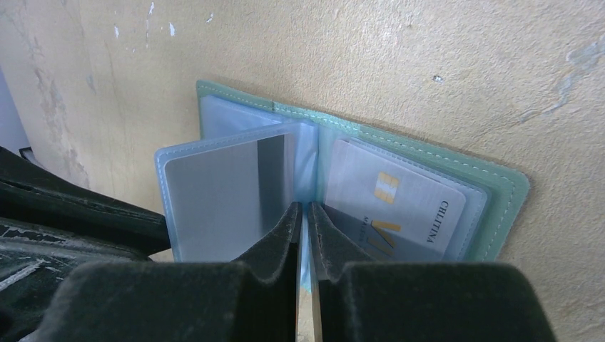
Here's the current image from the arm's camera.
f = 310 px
<question>How far away does pixel (466, 274) sit from the point where this was shot, in millimeters?</question>
<answer>around 33 mm</answer>
<question>Find the distance between pixel (494, 171) and pixel (26, 264). Report lengths in millimeters.</question>
<answer>around 155 mm</answer>
<question>Let me know the depth of pixel (76, 241). Report lengths in millimeters.</question>
<answer>around 103 mm</answer>
<question>Given pixel (54, 16) and pixel (36, 184), return the one farther from the camera.</question>
<answer>pixel (54, 16)</answer>
